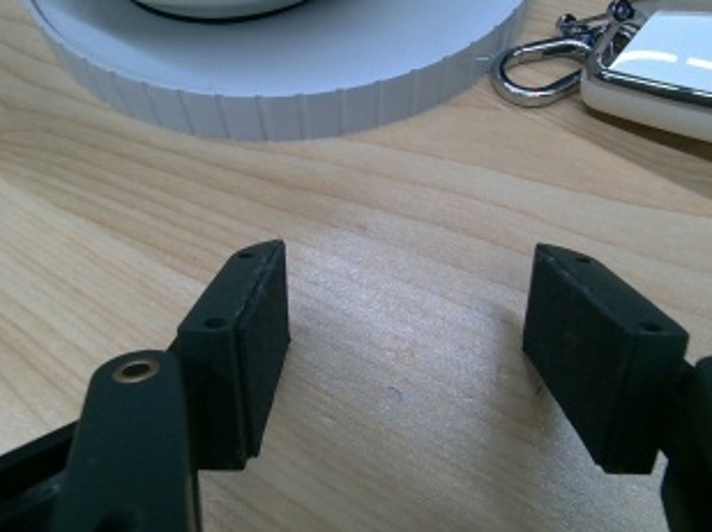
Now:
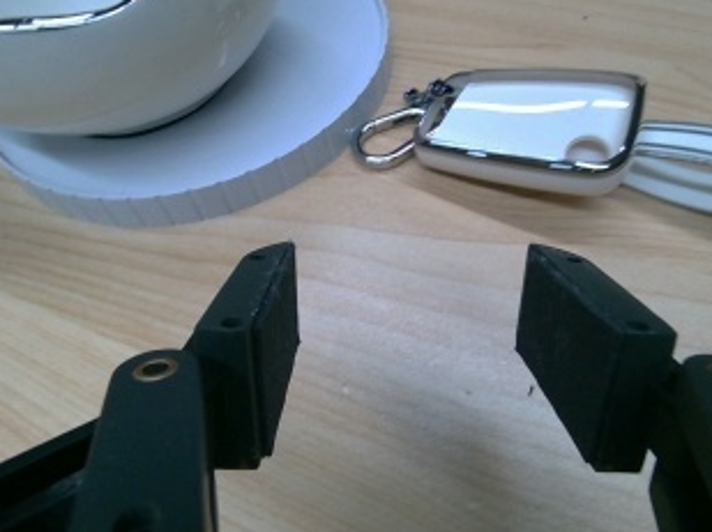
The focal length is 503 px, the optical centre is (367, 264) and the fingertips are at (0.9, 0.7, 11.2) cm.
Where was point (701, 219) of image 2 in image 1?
out of view
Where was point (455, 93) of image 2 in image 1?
[638, 20]
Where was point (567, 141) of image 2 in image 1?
out of view
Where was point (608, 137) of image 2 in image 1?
out of view
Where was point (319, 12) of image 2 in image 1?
out of view
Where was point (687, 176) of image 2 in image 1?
out of view
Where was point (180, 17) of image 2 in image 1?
out of view
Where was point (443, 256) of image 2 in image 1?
[614, 221]
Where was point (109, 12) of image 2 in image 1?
out of view
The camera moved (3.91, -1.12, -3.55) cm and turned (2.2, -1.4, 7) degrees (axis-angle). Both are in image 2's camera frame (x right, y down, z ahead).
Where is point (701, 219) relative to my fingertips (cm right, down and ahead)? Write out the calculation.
Match in image 1: out of view, so can't triangulate
Depth ≈ 15.9 cm
Right of the camera = (x - centre x) · depth / focal length = (701 - 367) · 15.9 / 503 = 10.6 cm
Down from the camera = (y - centre y) · depth / focal length = (219 - 264) · 15.9 / 503 = -1.4 cm
Offset = (right, down, depth) - fingertips = (10.6, -1.4, 15.9) - (0.9, 0.7, 11.2) = (9.7, -2.1, 4.7) cm
Between the fingers? no
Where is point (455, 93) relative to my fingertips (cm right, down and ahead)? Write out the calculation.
Match in image 1: (638, 20)
Lens distortion: small
Corrected for the turn = (638, 20) rotated by (-2.2, 1.4, -7) degrees = (618, 9)
Shift in x = 618 - 455 = 163 px
Pixels from centre = 618 - 367 = 251 px
Depth = (focal length · move right - pixels from centre · move ahead) / shift = (503 · 3.91 - 251 · (-3.55)) / 163 = (1966.73 - (-891.05)) / 163 = 2857.78 / 163 = 17.5 cm
Right of the camera = (x - centre x) · depth / focal length = (455 - 367) · 17.5 / 503 = 3.1 cm
Down from the camera = (y - centre y) · depth / focal length = (93 - 264) · 17.5 / 503 = -5.9 cm
Offset = (right, down, depth) - fingertips = (3.1, -5.9, 17.5) - (0.9, 0.7, 11.2) = (2.2, -6.6, 6.3) cm
Between the fingers? no
